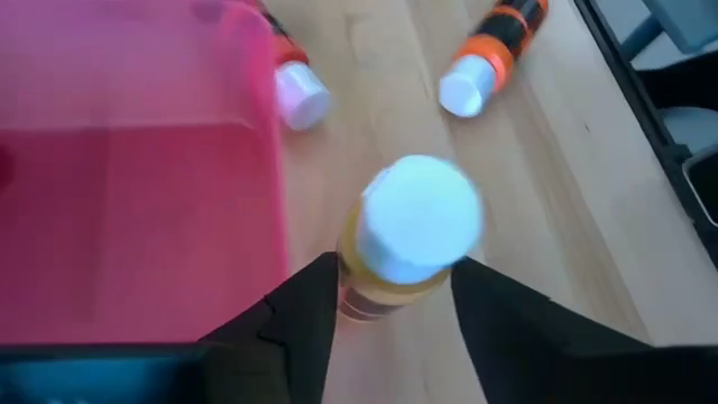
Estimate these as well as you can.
Wrist camera up/down from the tool axis toward the white cap near x=467, y=83 ... up
the pink tray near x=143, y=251 separation from fingertips ... 12 centimetres
sideways move to the white cap near x=467, y=83 ... 5 centimetres right
the white cap near x=467, y=83 forward distance from tips along the tool axis ... 11 centimetres
